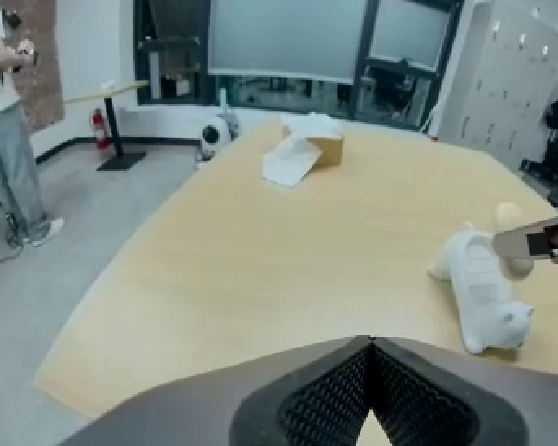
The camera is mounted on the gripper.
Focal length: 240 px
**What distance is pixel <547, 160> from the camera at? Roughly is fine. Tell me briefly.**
Close to 170 cm.

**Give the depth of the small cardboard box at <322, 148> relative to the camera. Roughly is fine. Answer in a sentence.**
The depth is 55 cm.

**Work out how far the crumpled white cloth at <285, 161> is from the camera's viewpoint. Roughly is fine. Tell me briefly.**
About 53 cm.

